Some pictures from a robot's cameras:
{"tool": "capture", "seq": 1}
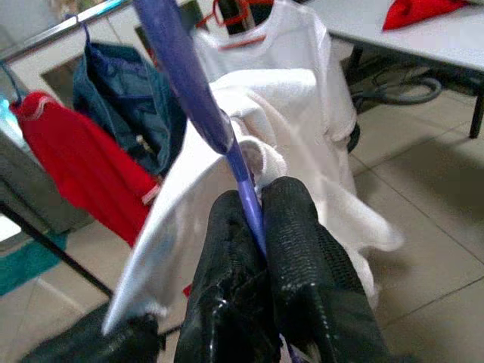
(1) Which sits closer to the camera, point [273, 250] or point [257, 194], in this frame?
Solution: point [273, 250]
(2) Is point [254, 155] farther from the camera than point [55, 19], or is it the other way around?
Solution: point [55, 19]
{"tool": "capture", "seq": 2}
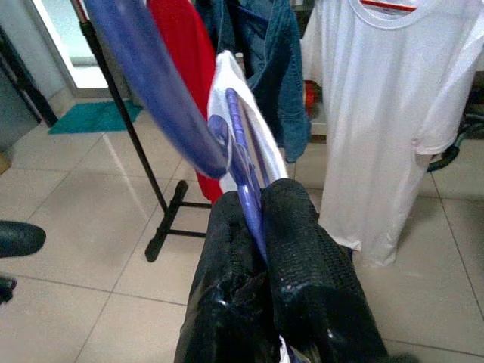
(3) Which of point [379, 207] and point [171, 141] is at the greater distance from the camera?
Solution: point [379, 207]
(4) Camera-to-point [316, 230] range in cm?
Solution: about 6.7 cm
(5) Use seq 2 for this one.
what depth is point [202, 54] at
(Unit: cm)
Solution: about 49.3 cm
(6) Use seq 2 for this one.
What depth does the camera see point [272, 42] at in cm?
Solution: about 46.2 cm
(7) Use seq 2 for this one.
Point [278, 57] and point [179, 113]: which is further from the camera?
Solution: point [278, 57]
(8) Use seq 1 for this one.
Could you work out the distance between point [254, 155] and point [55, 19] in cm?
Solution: about 108.0 cm
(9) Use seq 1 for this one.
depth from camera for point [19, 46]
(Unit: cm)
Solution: about 90.3 cm
